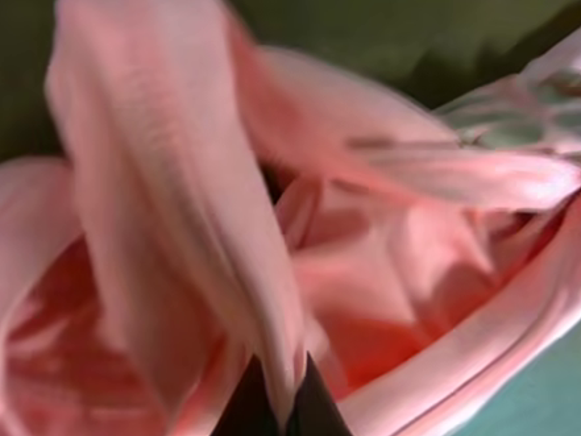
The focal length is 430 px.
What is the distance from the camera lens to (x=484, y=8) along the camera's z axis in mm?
214

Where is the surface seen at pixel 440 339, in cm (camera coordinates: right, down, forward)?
(4.9, 3.9, 13.9)

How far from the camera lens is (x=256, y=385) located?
0.075m

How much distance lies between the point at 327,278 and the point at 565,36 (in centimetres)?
22.2

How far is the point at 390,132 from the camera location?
5.87 inches

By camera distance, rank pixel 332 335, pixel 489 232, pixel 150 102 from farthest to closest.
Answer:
1. pixel 489 232
2. pixel 332 335
3. pixel 150 102

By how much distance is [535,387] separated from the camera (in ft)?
0.778

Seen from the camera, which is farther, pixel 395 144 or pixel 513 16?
pixel 513 16

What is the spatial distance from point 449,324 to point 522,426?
0.445 ft

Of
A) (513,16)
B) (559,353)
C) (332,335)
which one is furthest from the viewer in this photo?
(559,353)

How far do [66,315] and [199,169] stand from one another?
0.064 metres

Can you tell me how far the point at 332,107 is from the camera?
147 millimetres

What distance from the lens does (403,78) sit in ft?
0.622

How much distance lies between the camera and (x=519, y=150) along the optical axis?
16.3 cm

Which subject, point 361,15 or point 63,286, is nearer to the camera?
point 63,286

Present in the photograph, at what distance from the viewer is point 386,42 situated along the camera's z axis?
185 mm

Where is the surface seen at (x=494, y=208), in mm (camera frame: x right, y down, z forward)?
(77, -4, 163)

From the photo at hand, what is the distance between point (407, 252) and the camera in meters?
0.145

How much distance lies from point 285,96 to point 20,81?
0.080 meters

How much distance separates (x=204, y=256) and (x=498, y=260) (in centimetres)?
12.1

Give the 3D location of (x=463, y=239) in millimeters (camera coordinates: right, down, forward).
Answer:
(63, 8, 156)

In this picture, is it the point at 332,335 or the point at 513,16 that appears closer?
the point at 332,335

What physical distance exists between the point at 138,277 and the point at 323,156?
72 millimetres
